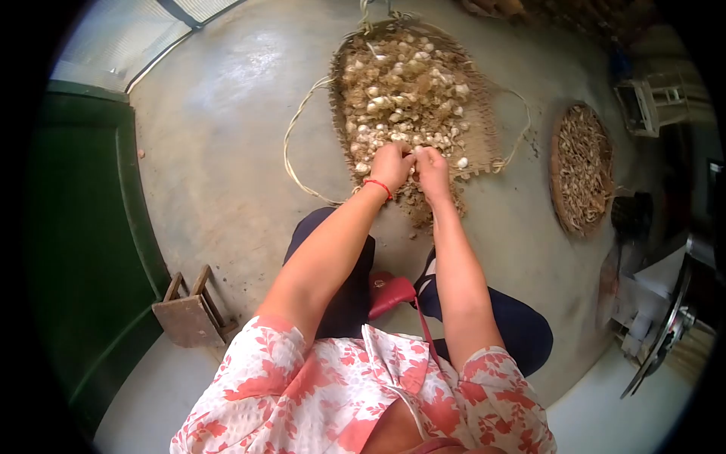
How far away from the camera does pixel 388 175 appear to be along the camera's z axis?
375 mm

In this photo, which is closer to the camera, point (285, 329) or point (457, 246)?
point (285, 329)

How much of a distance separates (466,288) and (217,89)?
808 mm

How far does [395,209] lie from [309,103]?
0.370 metres

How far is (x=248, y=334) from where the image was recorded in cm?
19.3

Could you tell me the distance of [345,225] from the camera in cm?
32.4

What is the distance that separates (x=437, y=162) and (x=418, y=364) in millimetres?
345

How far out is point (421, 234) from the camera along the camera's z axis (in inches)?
25.83

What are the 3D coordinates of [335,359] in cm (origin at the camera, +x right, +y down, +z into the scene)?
(-4.7, 16.0, 24.1)

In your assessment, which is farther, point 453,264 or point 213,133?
point 213,133

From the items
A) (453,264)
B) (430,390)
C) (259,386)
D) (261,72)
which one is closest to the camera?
(259,386)

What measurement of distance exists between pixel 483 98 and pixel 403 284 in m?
0.503

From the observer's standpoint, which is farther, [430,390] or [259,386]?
[430,390]

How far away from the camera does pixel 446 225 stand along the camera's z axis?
400 mm

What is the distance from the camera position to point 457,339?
0.306m

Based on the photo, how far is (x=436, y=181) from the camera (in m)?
0.415

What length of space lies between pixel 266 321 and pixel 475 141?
636mm

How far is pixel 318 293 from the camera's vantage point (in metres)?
0.281

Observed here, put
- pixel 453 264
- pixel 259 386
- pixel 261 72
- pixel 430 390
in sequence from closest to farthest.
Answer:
pixel 259 386
pixel 430 390
pixel 453 264
pixel 261 72

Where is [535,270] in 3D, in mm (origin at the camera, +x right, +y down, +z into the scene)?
(663, 190, 779)

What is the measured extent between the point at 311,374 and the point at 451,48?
0.708 meters

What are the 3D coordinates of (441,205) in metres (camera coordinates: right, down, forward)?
(0.120, -0.034, 0.408)

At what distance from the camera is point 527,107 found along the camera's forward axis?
601 mm
